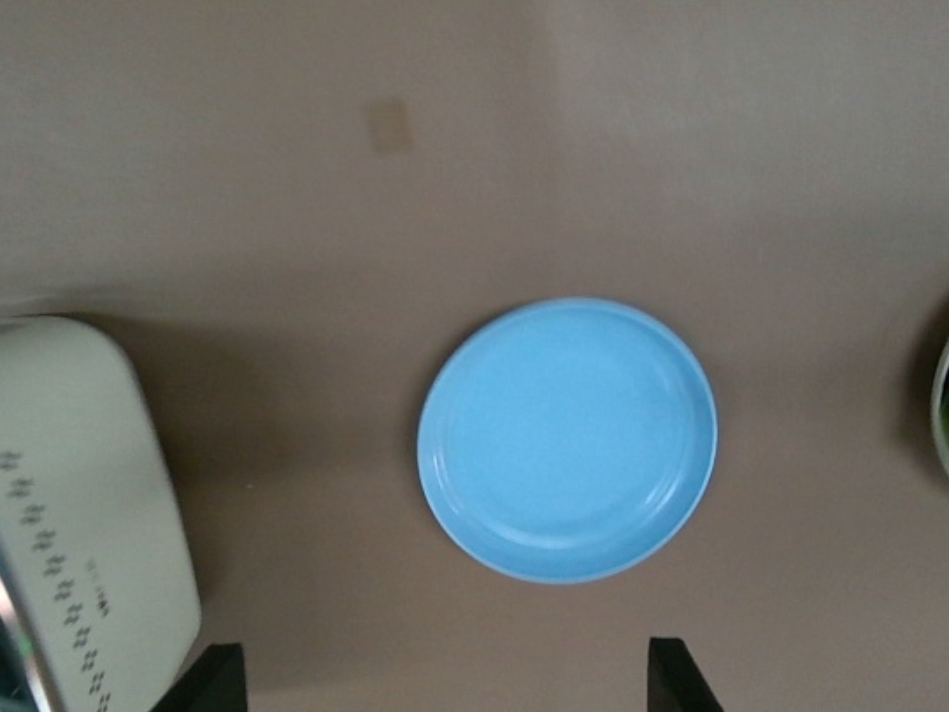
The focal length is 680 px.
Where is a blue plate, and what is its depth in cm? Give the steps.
Location: (569, 421)
Endpoints: (418, 441), (716, 441)
Span in pixels = 716 - 418 = 298 px
Actual span ≈ 19.9 cm
Distance = focal length × actual span / span in pixels = 680 × 19.9 / 298 = 45.4 cm
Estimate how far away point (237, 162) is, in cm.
39.6
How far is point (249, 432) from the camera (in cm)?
44.7
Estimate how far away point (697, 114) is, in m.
0.411
